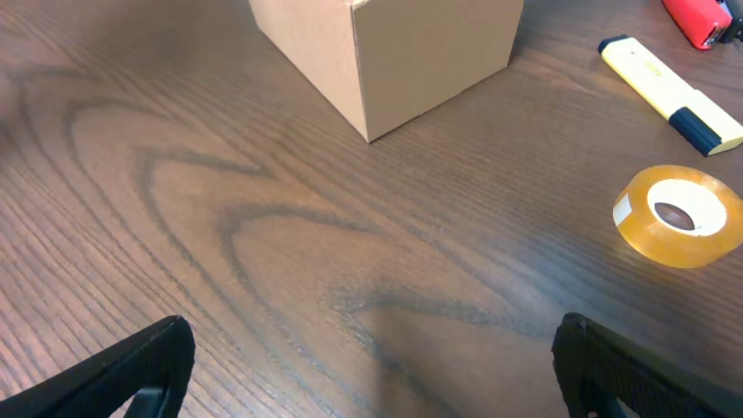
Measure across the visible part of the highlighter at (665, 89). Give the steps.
Actual size ≈ 11.4 cm
Endpoints: (609, 38), (731, 148)
Apparent size = sqrt((731 - 609)^2 + (148 - 38)^2) = 164 px
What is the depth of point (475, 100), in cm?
28.0
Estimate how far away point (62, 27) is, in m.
0.401
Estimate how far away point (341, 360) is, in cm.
18.8
